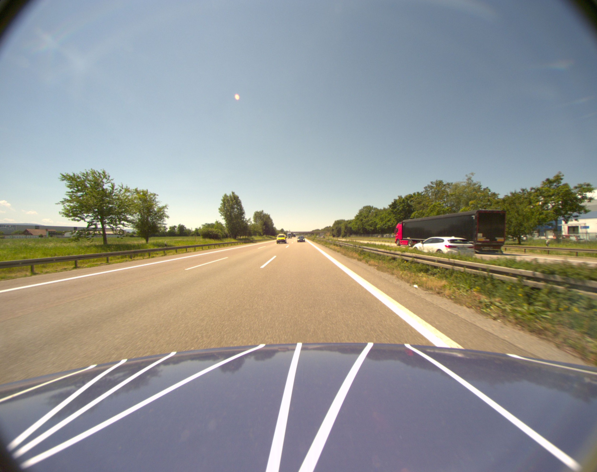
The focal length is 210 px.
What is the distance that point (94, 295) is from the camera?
6522 millimetres

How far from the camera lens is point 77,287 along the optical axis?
7.66m

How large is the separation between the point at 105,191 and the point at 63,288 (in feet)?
56.0

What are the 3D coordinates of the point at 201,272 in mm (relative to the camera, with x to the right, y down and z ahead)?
(-4706, 1667, 10079)

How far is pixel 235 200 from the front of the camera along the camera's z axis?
56.2m

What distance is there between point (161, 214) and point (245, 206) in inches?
1324

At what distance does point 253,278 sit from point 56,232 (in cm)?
1993

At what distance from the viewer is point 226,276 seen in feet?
29.3

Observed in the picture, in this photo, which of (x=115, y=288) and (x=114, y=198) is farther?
(x=114, y=198)

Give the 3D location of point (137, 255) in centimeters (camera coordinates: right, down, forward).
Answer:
(-1488, 159, 1921)

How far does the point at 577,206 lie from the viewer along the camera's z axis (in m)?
29.5

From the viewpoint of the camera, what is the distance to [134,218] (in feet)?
84.4

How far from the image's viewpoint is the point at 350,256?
15.1m

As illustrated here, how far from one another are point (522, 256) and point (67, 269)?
77.4ft

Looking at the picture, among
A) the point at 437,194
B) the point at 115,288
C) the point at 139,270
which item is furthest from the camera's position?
the point at 437,194

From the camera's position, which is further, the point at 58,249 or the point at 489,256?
the point at 58,249

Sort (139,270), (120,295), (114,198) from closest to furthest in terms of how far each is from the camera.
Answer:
(120,295) → (139,270) → (114,198)

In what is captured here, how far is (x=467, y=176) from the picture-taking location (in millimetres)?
51048

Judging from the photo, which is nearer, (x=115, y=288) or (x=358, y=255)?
(x=115, y=288)

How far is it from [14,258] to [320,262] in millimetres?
17492

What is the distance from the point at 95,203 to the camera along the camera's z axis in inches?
733

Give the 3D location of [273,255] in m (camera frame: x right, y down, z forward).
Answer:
(-2.30, 1.45, 18.27)

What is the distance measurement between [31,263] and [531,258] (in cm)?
2285
